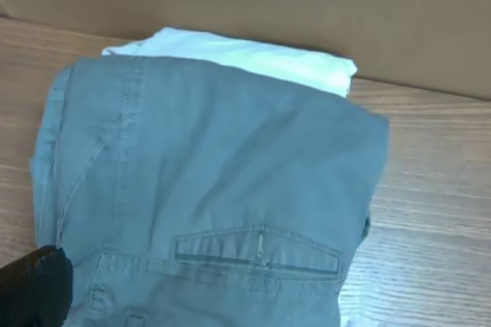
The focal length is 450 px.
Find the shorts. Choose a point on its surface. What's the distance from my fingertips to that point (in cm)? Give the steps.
Where the fingertips would meet: pixel (284, 272), depth ≈ 9.5 cm
Shorts: pixel (210, 195), depth ≈ 34.6 cm
Ahead = object depth - fingertip depth = 34.6 - 9.5 = 25.1 cm
Right of the fingertips ≈ -5.9 cm
Down from the fingertips ≈ 3.0 cm
Total distance = √(ahead² + right² + down²) = √(25.1² + (-5.9)² + 3.0²) = 26.0 cm
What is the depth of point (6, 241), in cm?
39.8
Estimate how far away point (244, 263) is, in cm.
33.6
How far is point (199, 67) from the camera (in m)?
0.371
